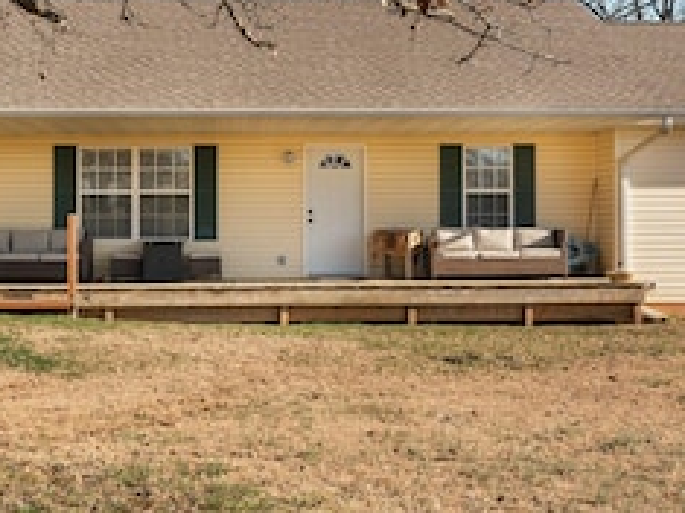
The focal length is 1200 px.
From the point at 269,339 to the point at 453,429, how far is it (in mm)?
5716

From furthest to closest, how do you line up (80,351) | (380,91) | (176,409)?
(380,91) → (80,351) → (176,409)

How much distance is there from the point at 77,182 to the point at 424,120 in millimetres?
5187

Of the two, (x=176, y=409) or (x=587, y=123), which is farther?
(x=587, y=123)

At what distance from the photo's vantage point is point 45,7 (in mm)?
4970

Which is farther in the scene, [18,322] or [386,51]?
[386,51]

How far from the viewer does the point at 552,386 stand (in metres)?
11.5

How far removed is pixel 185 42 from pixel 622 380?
9.29 m

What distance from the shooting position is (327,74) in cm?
1705

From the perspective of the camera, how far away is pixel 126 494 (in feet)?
22.2

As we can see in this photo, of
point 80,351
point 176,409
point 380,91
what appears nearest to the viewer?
point 176,409

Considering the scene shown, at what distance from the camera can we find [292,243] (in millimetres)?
17625

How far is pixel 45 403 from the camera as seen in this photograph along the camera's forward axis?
996 cm

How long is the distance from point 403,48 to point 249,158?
2.96 m

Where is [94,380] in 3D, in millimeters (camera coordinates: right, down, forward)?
(-2365, 1178, 11322)

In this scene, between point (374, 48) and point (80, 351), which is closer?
point (80, 351)

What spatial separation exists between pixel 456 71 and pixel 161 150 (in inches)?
176

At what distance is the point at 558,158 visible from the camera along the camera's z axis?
59.3ft

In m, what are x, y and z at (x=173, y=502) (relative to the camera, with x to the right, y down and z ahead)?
(-0.93, 1.35, 6.55)

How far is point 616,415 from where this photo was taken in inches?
388

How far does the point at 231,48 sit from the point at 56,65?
2.79 m

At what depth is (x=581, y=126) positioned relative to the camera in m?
17.2

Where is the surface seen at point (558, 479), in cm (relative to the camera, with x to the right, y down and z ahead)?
(130, 135, 733)
